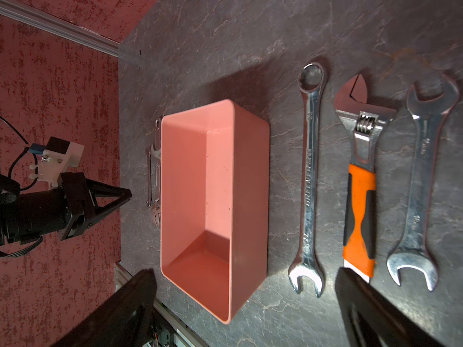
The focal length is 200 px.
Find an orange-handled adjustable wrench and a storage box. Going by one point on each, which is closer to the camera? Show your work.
Orange-handled adjustable wrench: at (358, 192), depth ≈ 19.6 cm
Storage box: at (187, 180), depth ≈ 33.3 cm
Depths: 19.6 < 33.3
Closer to the camera: orange-handled adjustable wrench
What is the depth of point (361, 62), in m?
0.206
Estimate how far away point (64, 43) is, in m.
0.605
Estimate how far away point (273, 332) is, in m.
0.279
